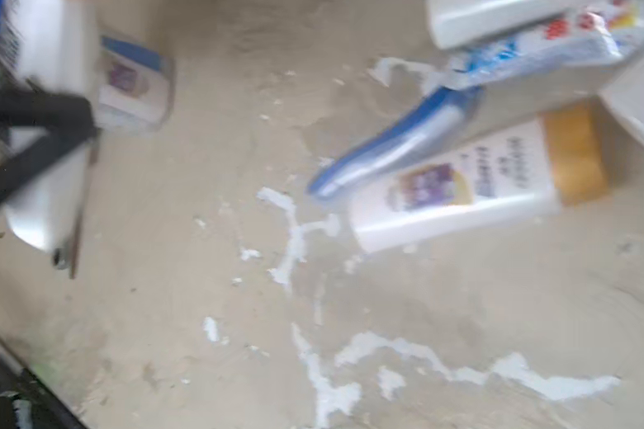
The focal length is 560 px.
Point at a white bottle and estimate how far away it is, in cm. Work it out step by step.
Position in the image: (526, 171)
Edge pixels: (355, 233), (598, 145)
Apparent span = sqrt((598 - 355)^2 + (233 - 145)^2) = 258 px
Physical span: about 11.7 cm
Distance = focal length * physical span / apparent span = 560 * 11.7 / 258 = 25.4 cm
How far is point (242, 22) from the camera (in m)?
0.41
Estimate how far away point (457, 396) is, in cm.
28.0
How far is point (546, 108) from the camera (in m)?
0.27
